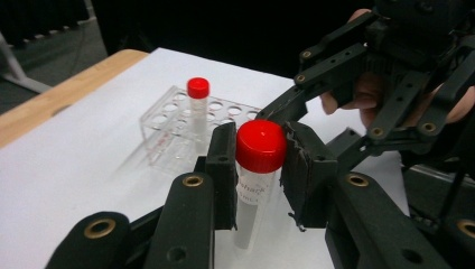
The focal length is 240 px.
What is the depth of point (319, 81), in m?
0.168
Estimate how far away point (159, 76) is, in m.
0.468
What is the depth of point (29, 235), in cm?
23.5
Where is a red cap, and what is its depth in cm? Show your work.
Location: (198, 84)
Endpoints: (187, 87), (208, 87)
Size in the image = 208 - 187 = 21 px
Actual size ~ 1.9 cm
Distance = focal length * actual size / size in the image = 240 * 1.9 / 21 = 21.7 cm
